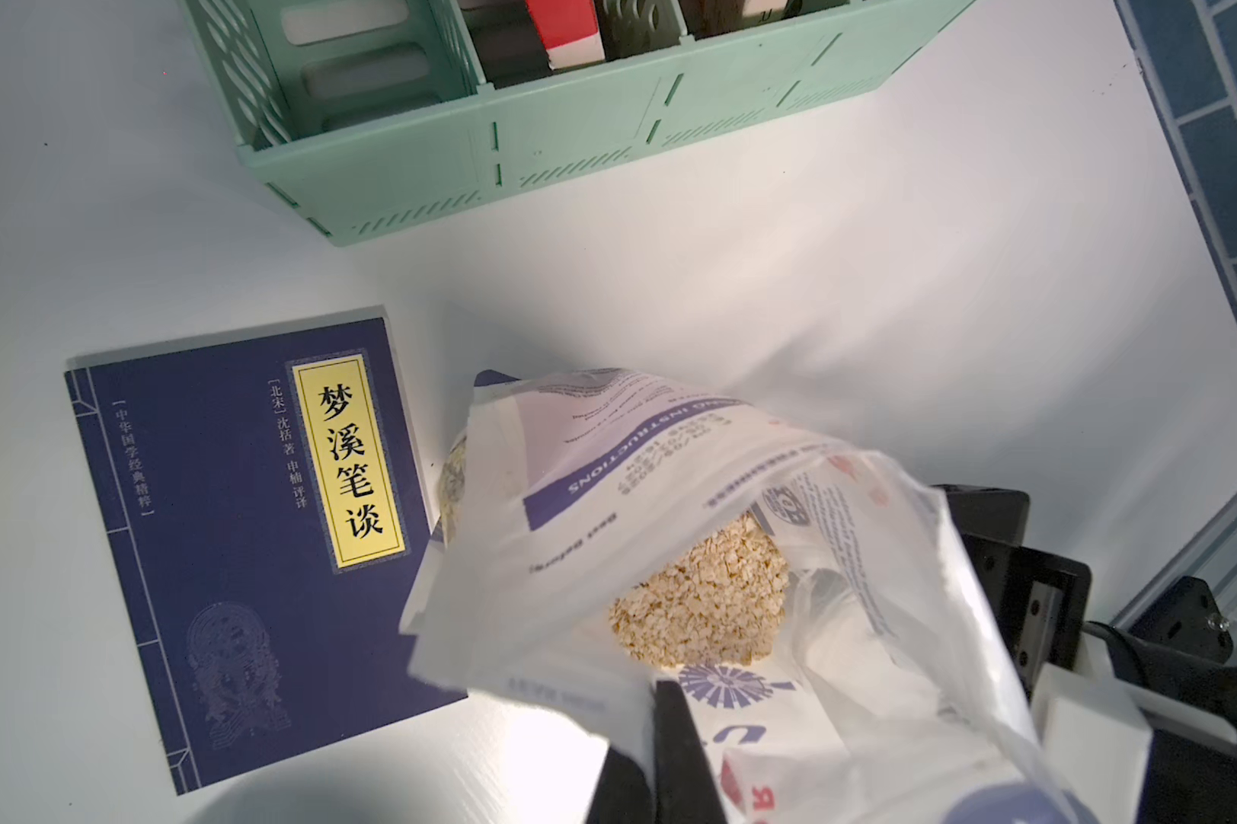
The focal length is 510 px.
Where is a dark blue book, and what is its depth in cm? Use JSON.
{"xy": [245, 438], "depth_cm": 23.7}
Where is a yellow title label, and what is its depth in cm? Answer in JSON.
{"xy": [331, 384], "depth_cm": 24.4}
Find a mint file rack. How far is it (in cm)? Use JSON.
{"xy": [377, 130], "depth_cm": 16.9}
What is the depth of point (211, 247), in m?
0.236
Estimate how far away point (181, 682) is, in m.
0.234
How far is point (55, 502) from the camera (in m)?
0.225
